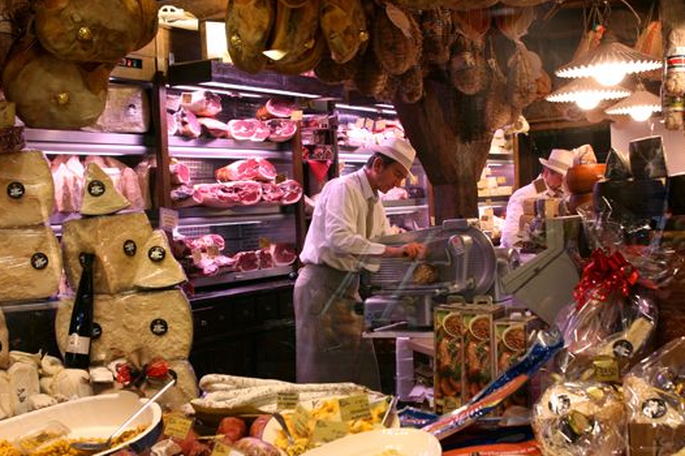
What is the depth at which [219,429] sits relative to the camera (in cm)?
258

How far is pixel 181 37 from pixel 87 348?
308 centimetres

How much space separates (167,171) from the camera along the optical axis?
5658mm

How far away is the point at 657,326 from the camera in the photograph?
229cm

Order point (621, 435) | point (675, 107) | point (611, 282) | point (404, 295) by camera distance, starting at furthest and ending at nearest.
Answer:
point (675, 107), point (404, 295), point (611, 282), point (621, 435)

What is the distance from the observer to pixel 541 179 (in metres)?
7.46

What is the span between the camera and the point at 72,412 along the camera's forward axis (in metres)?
2.77

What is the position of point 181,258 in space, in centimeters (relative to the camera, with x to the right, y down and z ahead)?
(-100, 19, 576)

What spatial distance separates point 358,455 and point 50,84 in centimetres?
166

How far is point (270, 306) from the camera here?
6.29m

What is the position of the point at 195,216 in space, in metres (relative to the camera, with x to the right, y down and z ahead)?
(-0.96, -0.07, 6.06)

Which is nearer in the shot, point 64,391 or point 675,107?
point 64,391

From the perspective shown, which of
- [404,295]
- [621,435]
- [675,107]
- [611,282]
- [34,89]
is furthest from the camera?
[675,107]

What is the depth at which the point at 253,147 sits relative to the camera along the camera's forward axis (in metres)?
6.62

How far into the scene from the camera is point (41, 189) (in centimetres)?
328

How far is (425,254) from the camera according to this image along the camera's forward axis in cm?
376

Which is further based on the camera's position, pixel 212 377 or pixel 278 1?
pixel 212 377

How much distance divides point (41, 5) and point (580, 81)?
3.61 meters

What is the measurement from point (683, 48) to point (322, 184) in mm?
3193

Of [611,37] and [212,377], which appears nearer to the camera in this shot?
[212,377]

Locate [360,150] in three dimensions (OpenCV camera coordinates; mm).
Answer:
(139, -615, 7341)

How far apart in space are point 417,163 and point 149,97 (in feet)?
5.60

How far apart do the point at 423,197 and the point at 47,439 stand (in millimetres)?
3671
